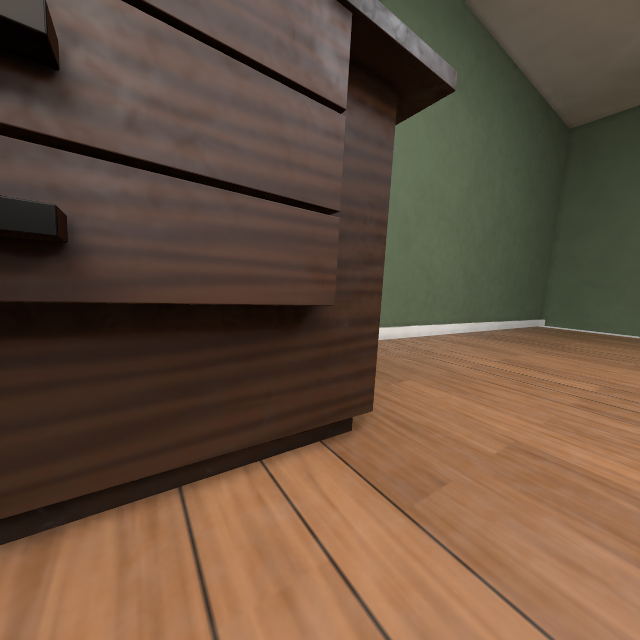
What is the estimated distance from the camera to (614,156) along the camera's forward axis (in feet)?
11.148

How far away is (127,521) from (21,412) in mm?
215

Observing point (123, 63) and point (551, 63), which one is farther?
point (551, 63)

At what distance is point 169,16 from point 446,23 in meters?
2.862

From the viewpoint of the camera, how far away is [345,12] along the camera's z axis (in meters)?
0.452

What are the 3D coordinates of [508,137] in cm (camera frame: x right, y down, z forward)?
(195.3, -189.1, 284.6)

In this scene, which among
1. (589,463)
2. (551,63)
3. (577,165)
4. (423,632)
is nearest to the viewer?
(423,632)

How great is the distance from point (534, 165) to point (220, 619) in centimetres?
453.3

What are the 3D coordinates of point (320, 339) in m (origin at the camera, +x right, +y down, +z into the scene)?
(0.001, 0.042, 0.592)

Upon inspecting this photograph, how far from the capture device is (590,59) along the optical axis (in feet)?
8.712

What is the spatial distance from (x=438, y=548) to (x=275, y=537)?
235 mm

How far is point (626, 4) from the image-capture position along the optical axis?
2.153 meters

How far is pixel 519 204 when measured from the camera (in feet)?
10.408

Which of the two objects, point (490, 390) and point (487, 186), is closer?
point (490, 390)

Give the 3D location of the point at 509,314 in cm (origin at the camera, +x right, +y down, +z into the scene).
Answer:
(233.6, -6.8, 338.7)

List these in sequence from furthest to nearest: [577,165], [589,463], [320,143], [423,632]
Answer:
1. [577,165]
2. [589,463]
3. [320,143]
4. [423,632]

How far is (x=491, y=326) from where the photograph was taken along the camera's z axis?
3.069 m

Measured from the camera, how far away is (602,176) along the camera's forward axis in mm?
3487

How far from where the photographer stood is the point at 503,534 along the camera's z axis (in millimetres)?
423

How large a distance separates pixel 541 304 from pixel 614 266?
0.841 metres

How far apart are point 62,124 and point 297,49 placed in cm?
33.6

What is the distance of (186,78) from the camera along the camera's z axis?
0.340 meters

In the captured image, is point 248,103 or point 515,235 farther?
point 515,235
